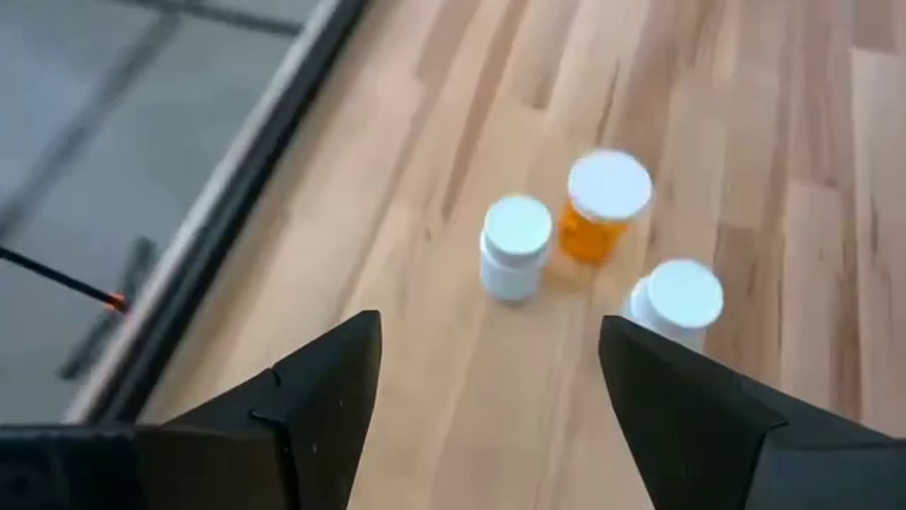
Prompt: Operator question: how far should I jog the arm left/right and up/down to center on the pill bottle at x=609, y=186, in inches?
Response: Right by 2.9 in / up by 0.3 in

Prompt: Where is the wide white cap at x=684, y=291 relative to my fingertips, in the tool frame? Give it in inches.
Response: Right by 4.0 in / down by 1.4 in / forward by 4.2 in

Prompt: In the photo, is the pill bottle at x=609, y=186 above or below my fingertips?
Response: Above

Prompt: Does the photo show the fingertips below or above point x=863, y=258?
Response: Below

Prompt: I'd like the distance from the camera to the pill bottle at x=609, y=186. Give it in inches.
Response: Approx. 10.0 in

